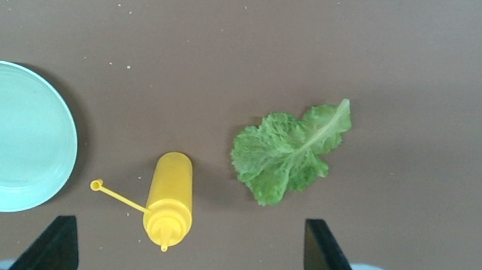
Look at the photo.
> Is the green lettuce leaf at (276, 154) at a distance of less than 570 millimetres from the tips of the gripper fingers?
Yes.
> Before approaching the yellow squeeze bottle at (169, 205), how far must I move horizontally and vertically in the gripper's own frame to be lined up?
Left 36 millimetres and down 79 millimetres.
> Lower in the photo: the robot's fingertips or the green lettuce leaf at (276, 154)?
The robot's fingertips.
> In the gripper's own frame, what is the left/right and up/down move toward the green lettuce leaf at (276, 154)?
Right 85 millimetres and down 64 millimetres.
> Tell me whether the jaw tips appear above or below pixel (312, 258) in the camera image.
Above.
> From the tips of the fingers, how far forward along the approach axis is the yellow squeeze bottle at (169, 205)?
203 millimetres.
